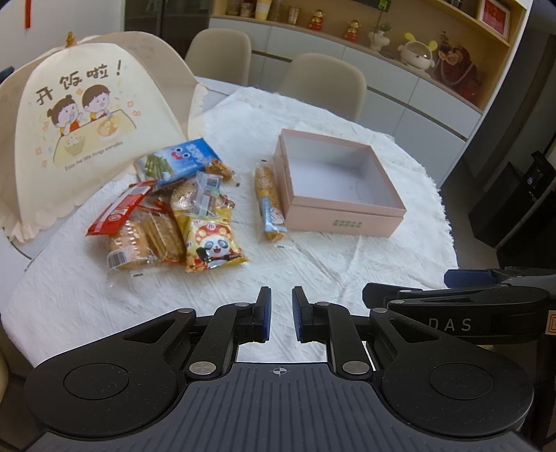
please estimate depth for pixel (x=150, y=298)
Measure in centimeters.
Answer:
28.1cm.
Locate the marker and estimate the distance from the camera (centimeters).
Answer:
I can't find the marker in this picture.
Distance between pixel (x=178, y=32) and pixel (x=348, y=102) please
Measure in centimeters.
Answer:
Somewhere around 123.9cm.
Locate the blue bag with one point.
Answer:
(x=181, y=161)
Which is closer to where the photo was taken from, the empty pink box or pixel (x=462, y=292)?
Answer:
Pretty sure it's pixel (x=462, y=292).
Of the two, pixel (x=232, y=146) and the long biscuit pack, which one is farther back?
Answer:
Pixel (x=232, y=146) is further away.
